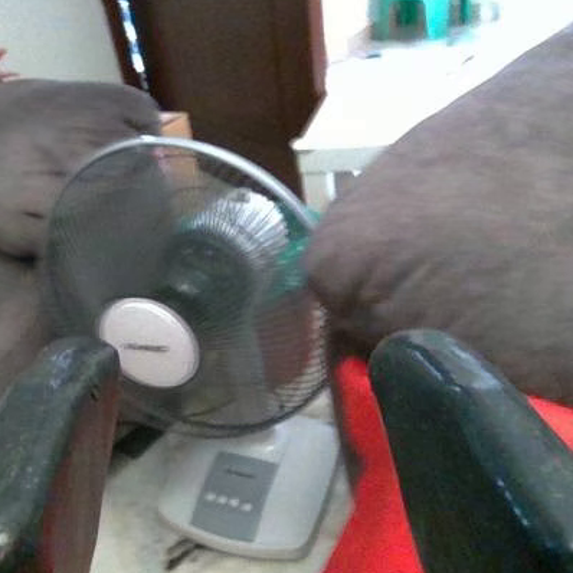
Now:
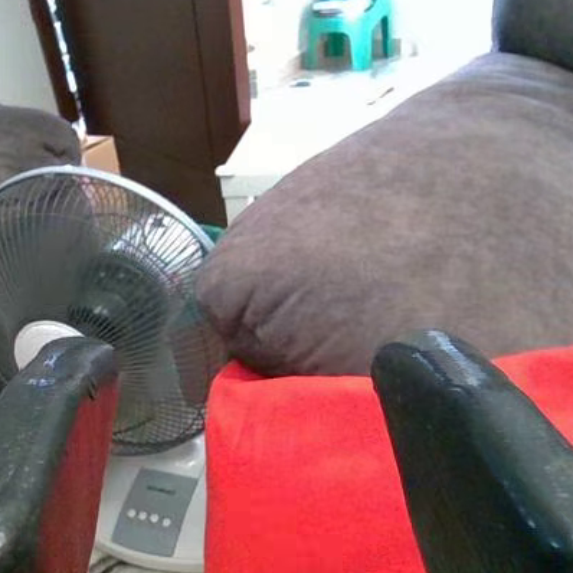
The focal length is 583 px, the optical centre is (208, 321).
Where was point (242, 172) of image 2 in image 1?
[321, 146]
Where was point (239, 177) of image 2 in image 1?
[318, 152]
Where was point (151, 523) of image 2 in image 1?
[231, 507]
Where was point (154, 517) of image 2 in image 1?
[235, 501]
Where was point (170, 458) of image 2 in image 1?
[250, 442]
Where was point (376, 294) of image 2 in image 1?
[521, 265]
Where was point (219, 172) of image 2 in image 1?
[296, 146]
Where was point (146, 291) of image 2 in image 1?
[233, 269]
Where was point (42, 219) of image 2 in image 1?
[131, 194]
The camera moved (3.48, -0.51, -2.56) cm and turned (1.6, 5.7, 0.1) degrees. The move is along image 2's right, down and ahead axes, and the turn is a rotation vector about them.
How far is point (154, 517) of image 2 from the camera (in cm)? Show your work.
In image 1: (235, 501)
Lens distortion: small
Without the rotation = (235, 501) rotated by (-1.6, -5.7, -0.1) degrees = (177, 519)
Shift in x = 177 - 154 = 23 px
Pixels from centre = 177 - 208 = -31 px
Depth = (focal length * move right - pixels from centre * move ahead) / shift = (583 * 3.48 - (-31) * (-2.56)) / 23 = (2028.84 - 79.36) / 23 = 1949.48 / 23 = 84.8 cm
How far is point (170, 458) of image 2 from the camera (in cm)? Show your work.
In image 1: (250, 442)
Lens distortion: small
Without the rotation = (250, 442) rotated by (-1.6, -5.7, -0.1) degrees = (192, 459)
Shift in x = 192 - 170 = 22 px
Pixels from centre = 192 - 208 = -16 px
Depth = (focal length * move right - pixels from centre * move ahead) / shift = (583 * 3.48 - (-16) * (-2.56)) / 22 = (2028.84 - 40.96) / 22 = 1987.88 / 22 = 90.4 cm
